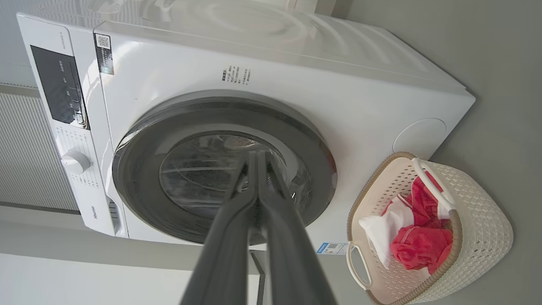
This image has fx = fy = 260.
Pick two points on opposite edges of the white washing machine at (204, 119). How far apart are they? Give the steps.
True size ≈ 77.1 cm
Edges: (40, 93), (429, 156)
Apparent size = √((429 − 40)² + (156 − 93)²) = 394 px
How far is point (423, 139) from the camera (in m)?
0.513
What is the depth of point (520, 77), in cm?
43.1
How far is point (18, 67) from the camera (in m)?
1.358
